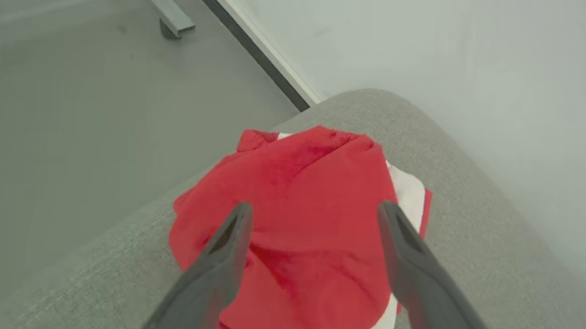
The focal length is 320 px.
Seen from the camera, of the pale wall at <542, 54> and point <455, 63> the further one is point <455, 63>.
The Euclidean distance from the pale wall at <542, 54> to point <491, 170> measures 173 millimetres.
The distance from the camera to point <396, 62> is 498 millimetres.
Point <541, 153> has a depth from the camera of 419 millimetres.
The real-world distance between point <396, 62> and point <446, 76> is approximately 79 millimetres.
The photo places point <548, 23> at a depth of 365 millimetres.
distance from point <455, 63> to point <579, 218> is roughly 294 millimetres
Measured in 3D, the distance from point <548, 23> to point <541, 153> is 169 millimetres.
